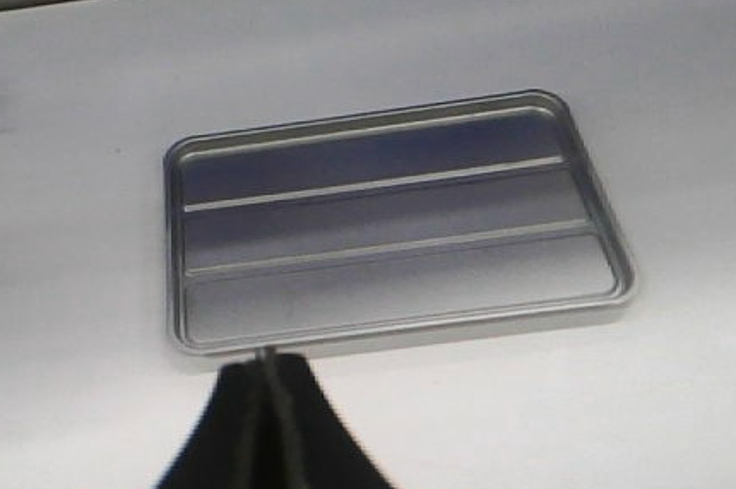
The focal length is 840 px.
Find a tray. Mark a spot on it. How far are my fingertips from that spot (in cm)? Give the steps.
Where the fingertips would meet: at (271, 423), depth ≈ 11.7 cm
Tray: at (457, 212), depth ≈ 45.2 cm
Forward = object depth - fingertip depth = 45.2 - 11.7 = 33.5 cm
Right of the fingertips ≈ 10.8 cm
Down from the fingertips ≈ -2.1 cm
Distance = √(forward² + right² + down²) = √(33.5² + 10.8² + (-2.1)²) = 35.3 cm
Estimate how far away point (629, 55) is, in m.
0.510
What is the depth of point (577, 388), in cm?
38.9
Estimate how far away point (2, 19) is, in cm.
59.9
